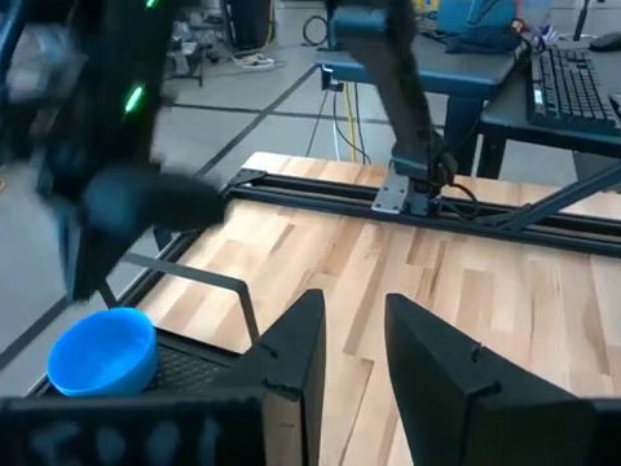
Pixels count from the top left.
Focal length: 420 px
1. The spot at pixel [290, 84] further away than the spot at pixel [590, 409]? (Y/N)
Y
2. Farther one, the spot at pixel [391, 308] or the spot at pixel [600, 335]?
The spot at pixel [600, 335]
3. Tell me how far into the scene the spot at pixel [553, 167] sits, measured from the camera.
216.6 cm
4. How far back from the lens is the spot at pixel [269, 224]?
75.6 cm
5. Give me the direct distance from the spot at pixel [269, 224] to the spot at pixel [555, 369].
48.7 cm
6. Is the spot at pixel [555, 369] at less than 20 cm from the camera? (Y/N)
N
